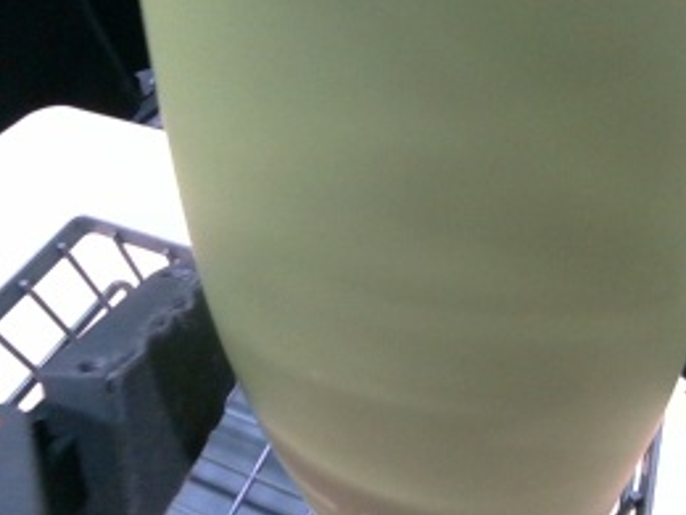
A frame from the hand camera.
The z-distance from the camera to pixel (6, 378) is 33.0 centimetres.
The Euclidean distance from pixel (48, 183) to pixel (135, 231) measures 25.1 centimetres.
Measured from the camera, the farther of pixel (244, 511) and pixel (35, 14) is pixel (35, 14).
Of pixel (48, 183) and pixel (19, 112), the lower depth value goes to pixel (48, 183).
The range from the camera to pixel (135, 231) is 23.6 centimetres.
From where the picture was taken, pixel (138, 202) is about 41.4 centimetres away.
